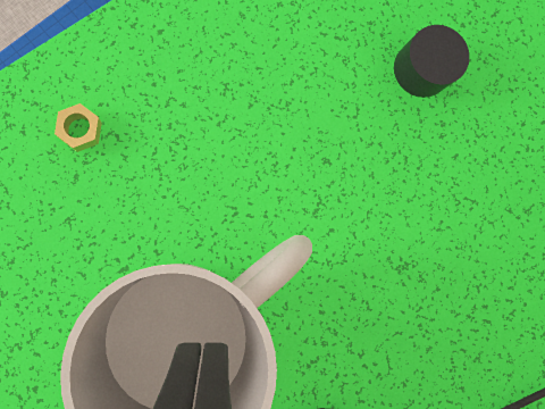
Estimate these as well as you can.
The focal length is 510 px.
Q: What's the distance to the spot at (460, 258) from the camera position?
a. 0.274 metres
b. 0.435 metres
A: a
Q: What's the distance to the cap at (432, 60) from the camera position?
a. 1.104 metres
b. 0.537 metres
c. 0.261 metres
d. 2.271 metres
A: c
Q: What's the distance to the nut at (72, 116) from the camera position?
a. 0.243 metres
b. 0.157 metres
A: a
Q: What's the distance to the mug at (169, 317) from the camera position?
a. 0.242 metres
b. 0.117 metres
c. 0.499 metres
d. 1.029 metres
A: a
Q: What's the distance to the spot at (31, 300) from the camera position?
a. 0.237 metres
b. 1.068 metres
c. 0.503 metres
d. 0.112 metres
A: a
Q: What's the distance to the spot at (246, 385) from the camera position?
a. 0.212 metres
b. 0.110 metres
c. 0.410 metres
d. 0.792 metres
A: a
